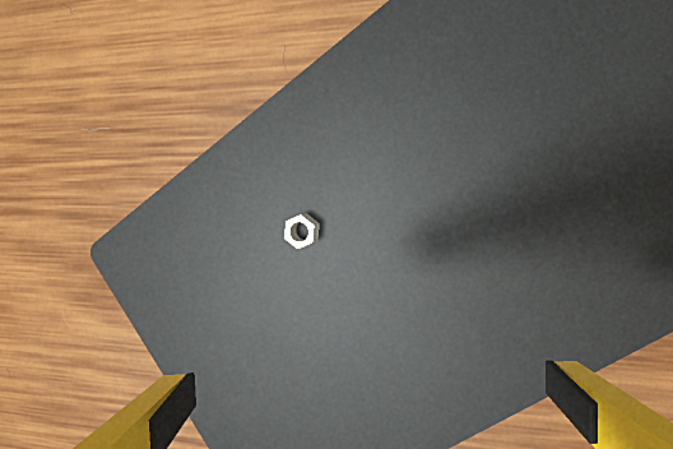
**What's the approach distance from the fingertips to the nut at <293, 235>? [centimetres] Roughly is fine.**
13 centimetres.

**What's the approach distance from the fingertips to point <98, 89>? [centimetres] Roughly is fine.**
17 centimetres.

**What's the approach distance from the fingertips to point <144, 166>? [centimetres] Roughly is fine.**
16 centimetres.

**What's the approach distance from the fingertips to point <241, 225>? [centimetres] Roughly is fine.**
14 centimetres.

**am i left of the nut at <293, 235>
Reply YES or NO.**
NO.

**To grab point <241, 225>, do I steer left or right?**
Left.

